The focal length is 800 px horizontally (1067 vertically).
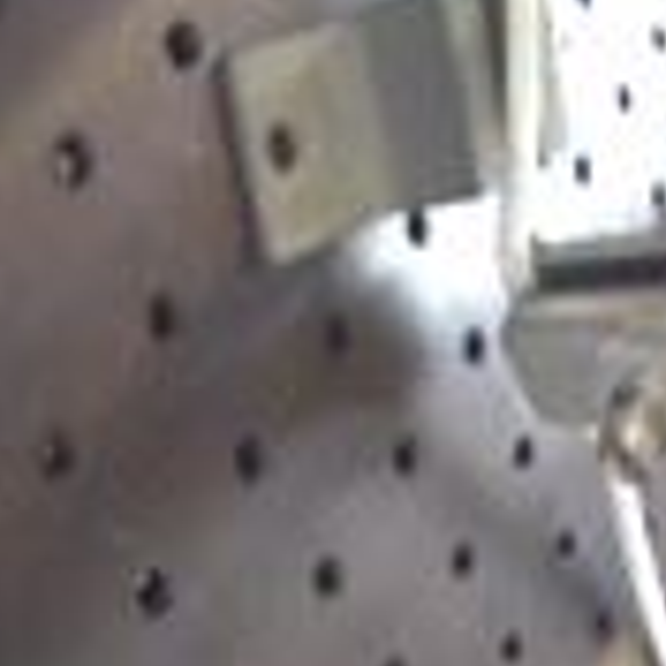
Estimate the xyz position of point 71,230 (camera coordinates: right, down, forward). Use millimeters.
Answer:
(-41, -12, 121)

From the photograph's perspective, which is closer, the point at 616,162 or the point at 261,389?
the point at 261,389

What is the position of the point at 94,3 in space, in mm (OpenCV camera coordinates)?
(-39, -40, 121)

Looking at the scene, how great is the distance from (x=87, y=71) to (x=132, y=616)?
68 millimetres

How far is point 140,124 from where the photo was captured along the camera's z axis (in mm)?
127

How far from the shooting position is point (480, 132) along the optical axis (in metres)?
0.13

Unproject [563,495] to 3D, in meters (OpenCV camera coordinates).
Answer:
(0.056, 0.030, 0.187)

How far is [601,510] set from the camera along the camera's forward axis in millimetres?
195

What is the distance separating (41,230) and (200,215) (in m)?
0.03

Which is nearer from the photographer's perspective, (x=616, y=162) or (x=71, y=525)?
(x=71, y=525)

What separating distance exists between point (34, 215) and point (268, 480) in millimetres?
54

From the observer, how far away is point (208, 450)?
0.14 meters

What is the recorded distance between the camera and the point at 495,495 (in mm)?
174

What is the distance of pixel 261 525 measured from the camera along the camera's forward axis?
14.1 cm

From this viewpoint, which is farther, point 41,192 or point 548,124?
point 548,124

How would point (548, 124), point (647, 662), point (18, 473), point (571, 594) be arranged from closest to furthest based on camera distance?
point (18, 473) < point (548, 124) < point (571, 594) < point (647, 662)

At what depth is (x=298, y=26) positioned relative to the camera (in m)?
0.14

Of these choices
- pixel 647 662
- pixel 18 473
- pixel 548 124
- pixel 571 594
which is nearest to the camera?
pixel 18 473

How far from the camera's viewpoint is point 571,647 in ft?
0.63

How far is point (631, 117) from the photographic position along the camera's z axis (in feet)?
0.65

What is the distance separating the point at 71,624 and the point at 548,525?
0.11 metres

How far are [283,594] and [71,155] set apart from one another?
70mm

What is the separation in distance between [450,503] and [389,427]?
0.02 meters
